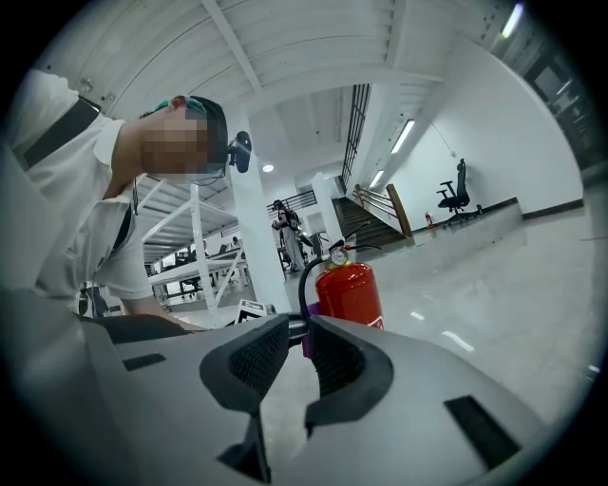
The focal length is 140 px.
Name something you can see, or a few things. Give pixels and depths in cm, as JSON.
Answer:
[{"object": "white pillar", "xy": [255, 238], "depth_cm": 118.5}]

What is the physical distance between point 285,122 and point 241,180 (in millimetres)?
5464

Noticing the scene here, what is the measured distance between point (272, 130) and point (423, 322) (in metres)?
6.892

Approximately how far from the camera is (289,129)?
5031 mm

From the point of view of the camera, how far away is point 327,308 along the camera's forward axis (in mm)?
248

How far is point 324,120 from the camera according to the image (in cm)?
493.3

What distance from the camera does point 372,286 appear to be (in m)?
0.242

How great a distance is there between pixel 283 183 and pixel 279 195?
0.678 meters

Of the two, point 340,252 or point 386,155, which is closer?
point 340,252

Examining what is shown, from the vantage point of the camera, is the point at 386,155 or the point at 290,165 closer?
the point at 386,155

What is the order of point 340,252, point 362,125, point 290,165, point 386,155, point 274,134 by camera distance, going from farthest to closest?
point 290,165 > point 274,134 > point 386,155 > point 362,125 > point 340,252

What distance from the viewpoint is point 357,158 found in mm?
3658

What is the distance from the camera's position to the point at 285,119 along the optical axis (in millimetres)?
4479

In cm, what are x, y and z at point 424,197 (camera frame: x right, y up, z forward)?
(326.3, 126.7, 302.9)

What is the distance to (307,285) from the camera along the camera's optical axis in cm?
119.5

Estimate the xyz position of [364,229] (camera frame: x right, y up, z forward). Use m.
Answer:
(1.610, 0.414, 3.496)

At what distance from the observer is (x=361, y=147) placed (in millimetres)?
3168

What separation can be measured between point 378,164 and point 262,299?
509.4 centimetres
